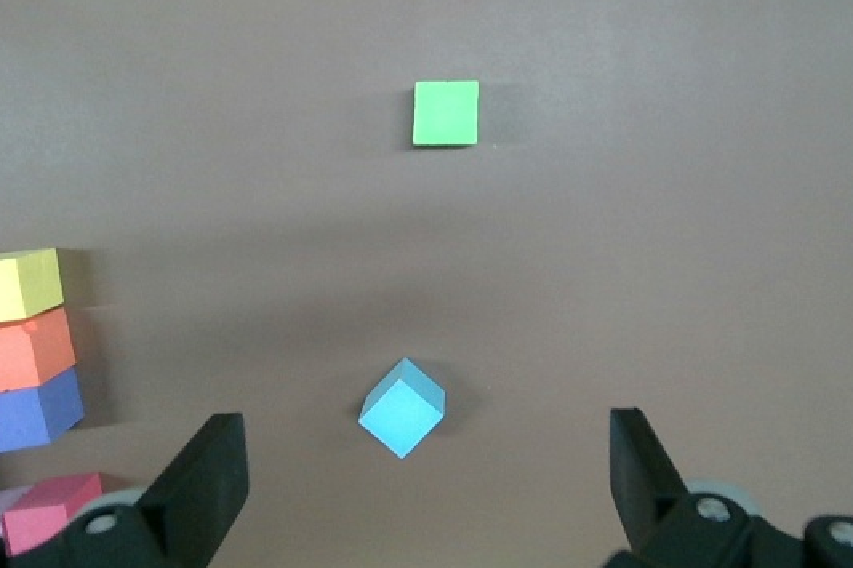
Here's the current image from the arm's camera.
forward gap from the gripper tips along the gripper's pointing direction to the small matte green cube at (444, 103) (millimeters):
425
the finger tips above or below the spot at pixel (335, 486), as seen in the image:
above
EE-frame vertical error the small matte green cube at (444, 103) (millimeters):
up 94
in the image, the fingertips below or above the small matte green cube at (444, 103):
below
